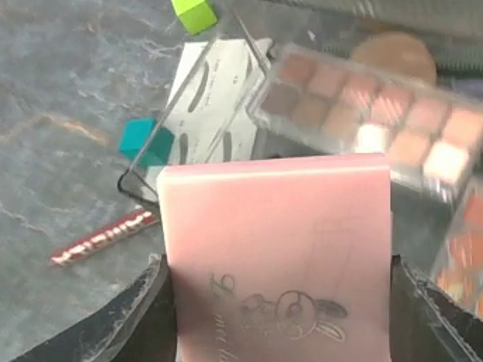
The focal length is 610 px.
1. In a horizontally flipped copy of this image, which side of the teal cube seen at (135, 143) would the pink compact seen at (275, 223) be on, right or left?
Left.
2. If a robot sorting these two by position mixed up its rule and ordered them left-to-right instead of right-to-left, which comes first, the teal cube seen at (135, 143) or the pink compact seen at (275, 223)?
The teal cube.
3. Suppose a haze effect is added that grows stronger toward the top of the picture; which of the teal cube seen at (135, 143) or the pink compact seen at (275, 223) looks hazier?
The teal cube.
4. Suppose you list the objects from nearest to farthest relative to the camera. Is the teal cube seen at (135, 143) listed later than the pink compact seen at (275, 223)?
Yes.
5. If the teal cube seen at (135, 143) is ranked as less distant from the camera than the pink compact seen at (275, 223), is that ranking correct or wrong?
Wrong.
